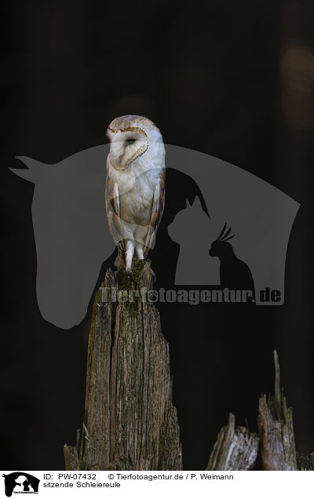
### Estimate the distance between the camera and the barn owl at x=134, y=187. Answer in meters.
approx. 1.4 m

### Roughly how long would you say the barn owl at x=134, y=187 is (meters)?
approx. 0.3 m

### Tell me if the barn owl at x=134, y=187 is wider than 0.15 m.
no

